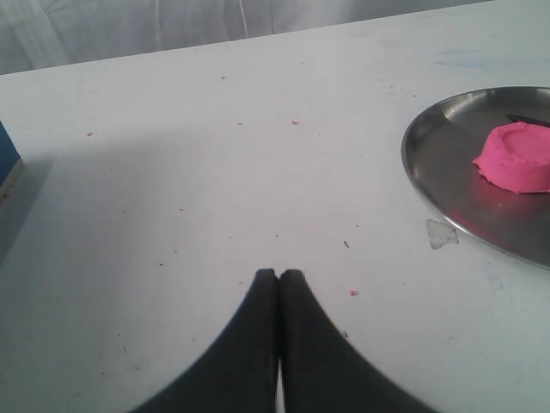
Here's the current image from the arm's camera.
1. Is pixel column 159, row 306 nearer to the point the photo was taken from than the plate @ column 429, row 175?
Yes
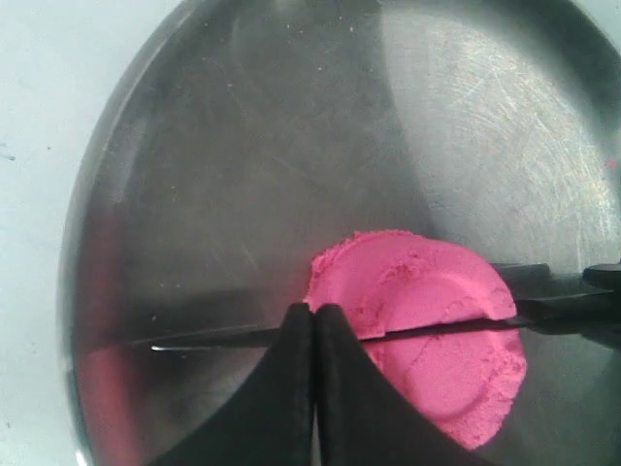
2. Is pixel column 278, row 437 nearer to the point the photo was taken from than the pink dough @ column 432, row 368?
Yes
